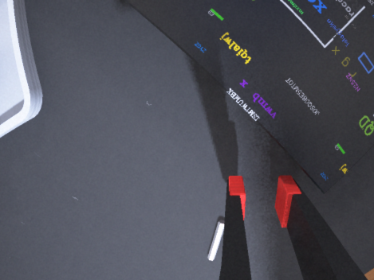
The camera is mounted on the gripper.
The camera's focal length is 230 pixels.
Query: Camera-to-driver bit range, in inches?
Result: About 5.3 inches.
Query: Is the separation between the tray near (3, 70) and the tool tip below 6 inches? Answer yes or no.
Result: No.
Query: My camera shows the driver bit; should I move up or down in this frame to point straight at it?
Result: Down.
